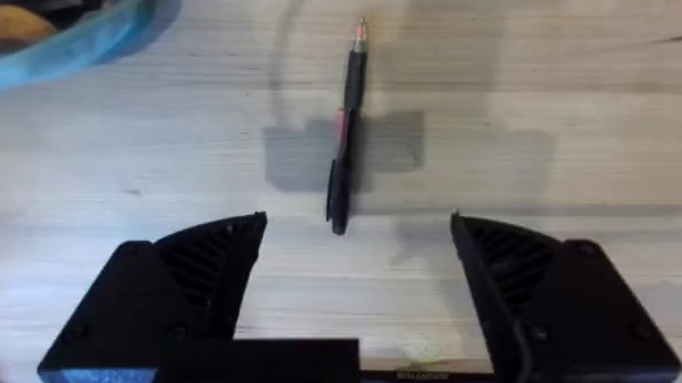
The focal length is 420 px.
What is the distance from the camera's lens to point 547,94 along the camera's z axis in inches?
10.17

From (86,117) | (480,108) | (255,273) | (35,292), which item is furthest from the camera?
(35,292)

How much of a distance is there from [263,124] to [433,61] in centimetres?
11.7

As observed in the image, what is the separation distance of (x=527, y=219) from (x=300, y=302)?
18.5cm

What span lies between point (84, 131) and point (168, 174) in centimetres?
6.2

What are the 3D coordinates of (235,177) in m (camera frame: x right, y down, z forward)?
(-0.074, -0.010, 0.296)

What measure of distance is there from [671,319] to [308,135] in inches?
12.47

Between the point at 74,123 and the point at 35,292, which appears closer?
the point at 74,123

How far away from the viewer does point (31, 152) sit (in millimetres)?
298

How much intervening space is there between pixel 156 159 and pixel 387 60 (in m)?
0.172

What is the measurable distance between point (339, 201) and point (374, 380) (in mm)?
174

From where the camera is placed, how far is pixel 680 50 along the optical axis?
9.54 inches

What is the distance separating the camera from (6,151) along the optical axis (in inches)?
11.78

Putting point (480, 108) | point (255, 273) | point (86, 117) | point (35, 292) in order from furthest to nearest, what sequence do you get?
1. point (35, 292)
2. point (255, 273)
3. point (86, 117)
4. point (480, 108)

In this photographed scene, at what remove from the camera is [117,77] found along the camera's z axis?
27.3 centimetres

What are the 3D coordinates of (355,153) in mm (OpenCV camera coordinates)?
(10, -26, 283)

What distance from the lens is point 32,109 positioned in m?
0.285

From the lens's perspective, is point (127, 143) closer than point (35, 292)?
Yes

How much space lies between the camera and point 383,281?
0.324 metres

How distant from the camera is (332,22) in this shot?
25.1 centimetres

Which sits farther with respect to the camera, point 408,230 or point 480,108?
point 408,230

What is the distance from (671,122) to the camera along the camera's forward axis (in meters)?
0.259

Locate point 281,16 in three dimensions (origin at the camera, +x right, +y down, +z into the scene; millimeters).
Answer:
(-36, -106, 252)
